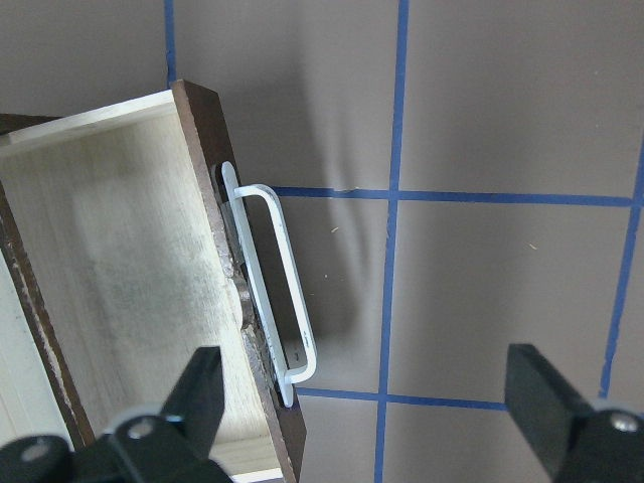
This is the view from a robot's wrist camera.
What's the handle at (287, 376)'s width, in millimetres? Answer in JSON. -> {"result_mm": 37}
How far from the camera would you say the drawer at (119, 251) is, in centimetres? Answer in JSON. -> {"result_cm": 41.4}
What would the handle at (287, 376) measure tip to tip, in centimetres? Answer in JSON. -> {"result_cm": 16.4}
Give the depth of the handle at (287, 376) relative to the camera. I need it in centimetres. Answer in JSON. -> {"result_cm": 38.6}
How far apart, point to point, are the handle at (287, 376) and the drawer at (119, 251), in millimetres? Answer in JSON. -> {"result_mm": 184}
